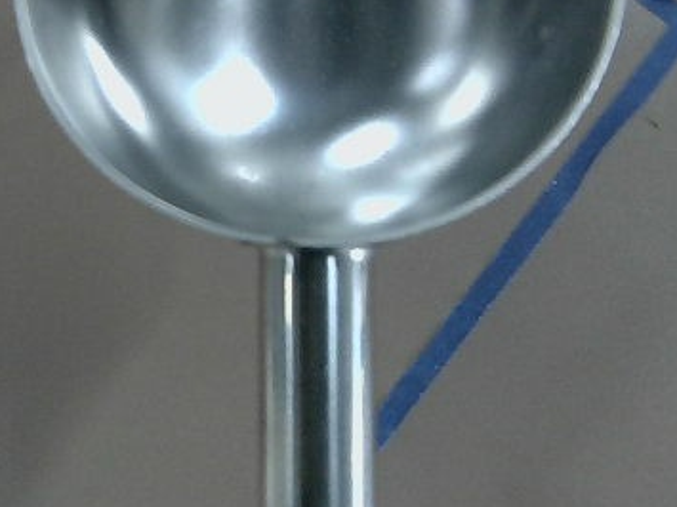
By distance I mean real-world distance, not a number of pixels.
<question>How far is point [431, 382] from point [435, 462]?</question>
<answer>29 mm</answer>
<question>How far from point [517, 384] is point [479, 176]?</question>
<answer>204 mm</answer>
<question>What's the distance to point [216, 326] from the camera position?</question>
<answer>326 mm</answer>
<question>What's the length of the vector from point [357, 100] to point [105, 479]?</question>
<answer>225 mm</answer>
